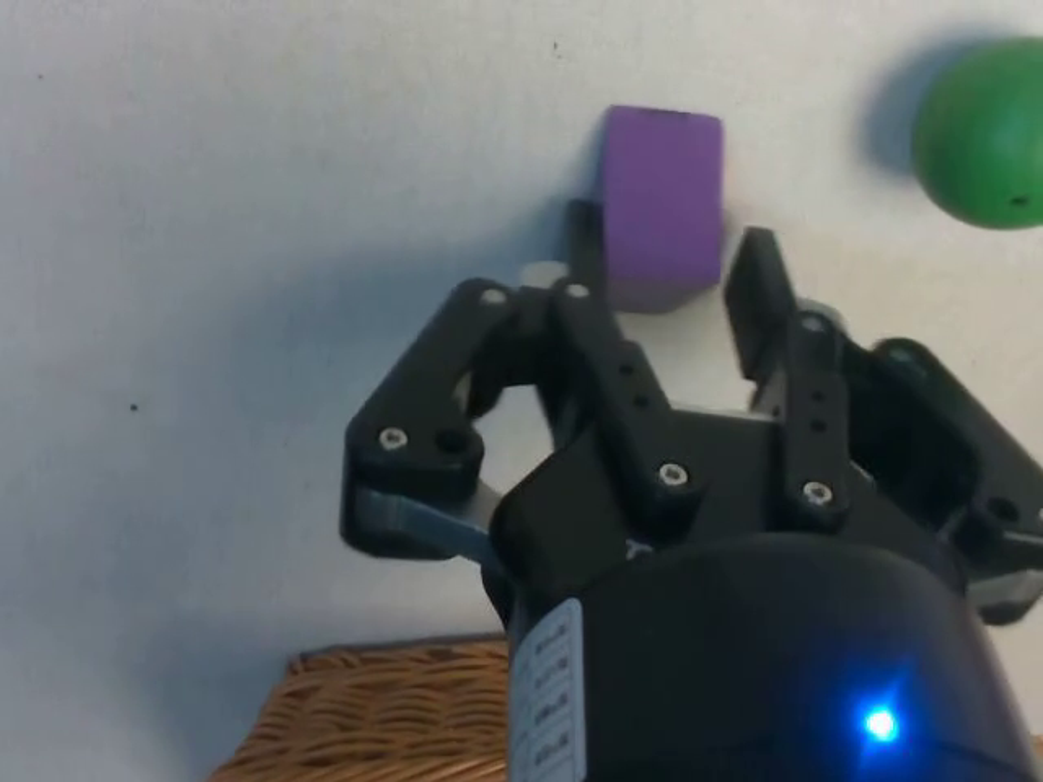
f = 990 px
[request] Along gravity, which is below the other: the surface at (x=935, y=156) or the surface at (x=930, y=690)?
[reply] the surface at (x=935, y=156)
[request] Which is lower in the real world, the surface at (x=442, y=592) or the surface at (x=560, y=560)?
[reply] the surface at (x=442, y=592)
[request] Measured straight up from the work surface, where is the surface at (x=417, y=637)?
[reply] 0 mm
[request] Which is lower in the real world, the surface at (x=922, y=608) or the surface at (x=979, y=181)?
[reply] the surface at (x=979, y=181)
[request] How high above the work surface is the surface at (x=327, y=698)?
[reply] 27 mm
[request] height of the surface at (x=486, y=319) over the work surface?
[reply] 77 mm
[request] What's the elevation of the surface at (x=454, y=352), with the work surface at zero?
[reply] 87 mm
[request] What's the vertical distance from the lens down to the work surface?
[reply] 222 mm
